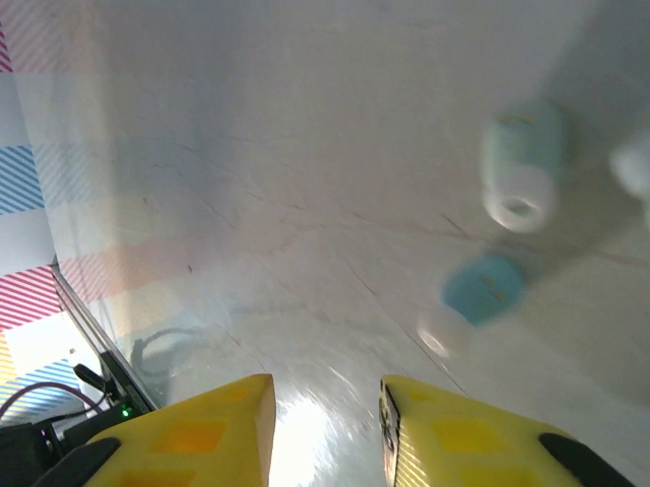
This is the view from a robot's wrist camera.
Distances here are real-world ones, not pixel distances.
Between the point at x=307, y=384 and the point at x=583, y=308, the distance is 0.120 m.
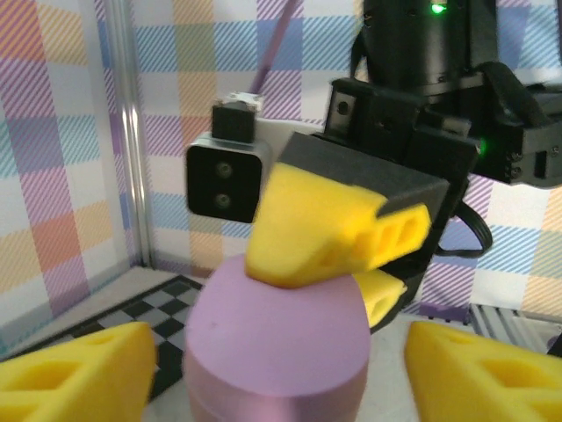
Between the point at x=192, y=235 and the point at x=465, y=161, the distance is 0.752 m.
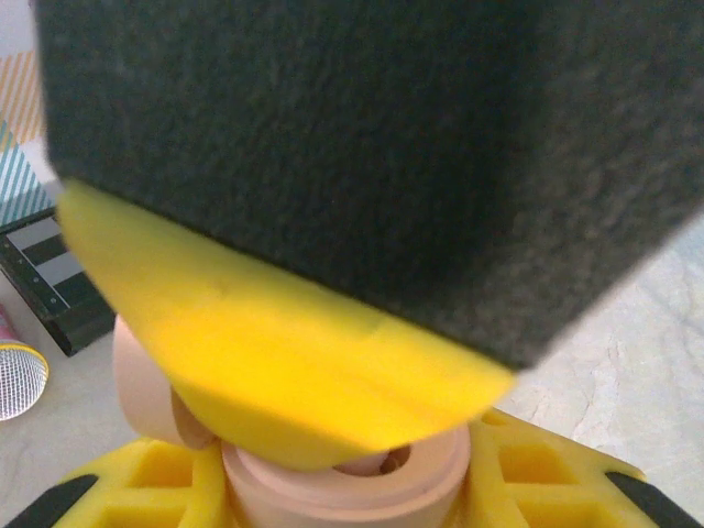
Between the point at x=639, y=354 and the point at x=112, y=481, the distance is 0.357 m.
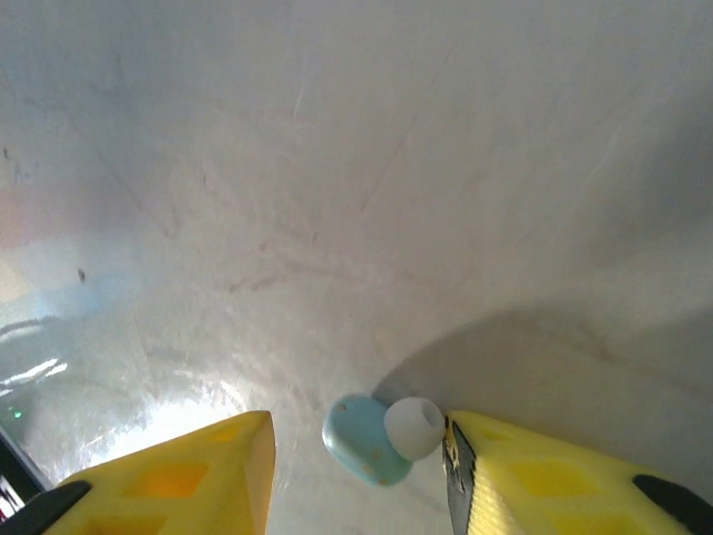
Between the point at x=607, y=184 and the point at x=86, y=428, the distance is 0.236 m.
